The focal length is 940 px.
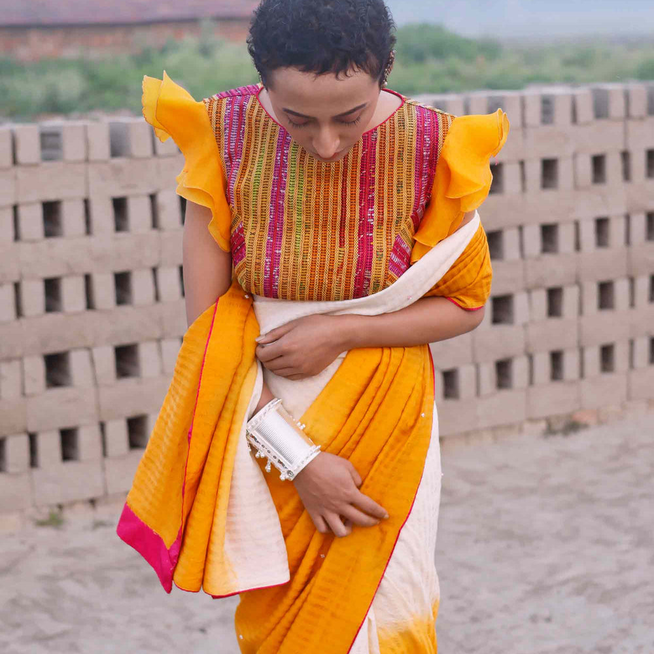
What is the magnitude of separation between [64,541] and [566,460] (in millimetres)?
2156

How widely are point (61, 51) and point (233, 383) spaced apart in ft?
39.4

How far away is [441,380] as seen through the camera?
4188 millimetres

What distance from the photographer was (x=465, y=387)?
419 cm

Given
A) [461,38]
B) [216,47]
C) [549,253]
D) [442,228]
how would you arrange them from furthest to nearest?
[461,38] → [216,47] → [549,253] → [442,228]

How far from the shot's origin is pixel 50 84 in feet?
35.5

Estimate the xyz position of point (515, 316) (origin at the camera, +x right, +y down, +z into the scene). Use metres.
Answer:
(0.84, -0.05, 4.22)

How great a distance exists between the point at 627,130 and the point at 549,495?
1698mm

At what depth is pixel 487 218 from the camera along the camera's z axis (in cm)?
407

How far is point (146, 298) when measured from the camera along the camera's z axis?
11.9 feet

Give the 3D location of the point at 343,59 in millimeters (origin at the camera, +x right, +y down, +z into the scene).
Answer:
(21, -358, 1264)

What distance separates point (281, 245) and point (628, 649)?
6.32 ft

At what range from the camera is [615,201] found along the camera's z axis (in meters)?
4.32

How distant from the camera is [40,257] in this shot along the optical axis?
3439 millimetres

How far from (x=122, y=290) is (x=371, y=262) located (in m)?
2.40

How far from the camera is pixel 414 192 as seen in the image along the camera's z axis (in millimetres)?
1482

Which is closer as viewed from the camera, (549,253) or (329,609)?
(329,609)

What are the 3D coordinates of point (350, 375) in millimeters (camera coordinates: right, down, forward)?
(38, 78, 1534)

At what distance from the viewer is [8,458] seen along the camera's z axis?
3.47 metres

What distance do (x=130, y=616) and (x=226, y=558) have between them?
165cm

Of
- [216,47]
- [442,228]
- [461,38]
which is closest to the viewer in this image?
[442,228]

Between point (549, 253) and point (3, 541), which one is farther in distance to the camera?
point (549, 253)

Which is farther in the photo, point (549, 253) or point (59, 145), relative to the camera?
point (549, 253)
